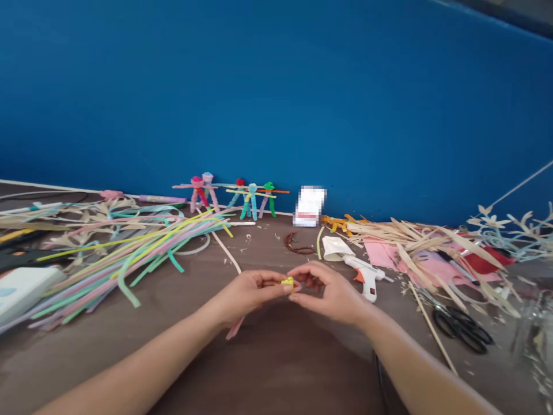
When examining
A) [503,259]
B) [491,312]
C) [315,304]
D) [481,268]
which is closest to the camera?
[315,304]

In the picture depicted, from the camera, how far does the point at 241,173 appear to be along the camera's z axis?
1548mm

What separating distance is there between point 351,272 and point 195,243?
363 millimetres

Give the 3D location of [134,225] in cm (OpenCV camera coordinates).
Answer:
(-30.7, 5.2, 45.1)

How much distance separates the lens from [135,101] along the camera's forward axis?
4.978ft

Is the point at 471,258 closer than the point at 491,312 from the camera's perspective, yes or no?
No

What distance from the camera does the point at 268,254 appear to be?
17.18 inches

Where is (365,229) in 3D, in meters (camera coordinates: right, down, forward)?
(0.269, 0.088, 0.533)

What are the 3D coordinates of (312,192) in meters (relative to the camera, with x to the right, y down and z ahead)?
(0.100, -0.053, 0.498)

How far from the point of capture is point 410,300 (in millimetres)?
367

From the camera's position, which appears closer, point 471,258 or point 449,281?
point 449,281

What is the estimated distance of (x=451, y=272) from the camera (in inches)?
17.02

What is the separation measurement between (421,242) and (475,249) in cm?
13.1

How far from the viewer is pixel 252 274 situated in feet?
0.918

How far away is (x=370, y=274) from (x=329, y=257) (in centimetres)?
9.7

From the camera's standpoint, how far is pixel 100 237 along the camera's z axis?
0.413 meters

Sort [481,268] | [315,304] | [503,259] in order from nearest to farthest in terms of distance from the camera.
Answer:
[315,304] → [503,259] → [481,268]

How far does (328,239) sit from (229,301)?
0.288 meters

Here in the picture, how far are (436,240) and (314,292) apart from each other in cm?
46.8

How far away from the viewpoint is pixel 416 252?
474mm

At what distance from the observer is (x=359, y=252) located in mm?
472

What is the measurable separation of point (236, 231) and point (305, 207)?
0.198 m
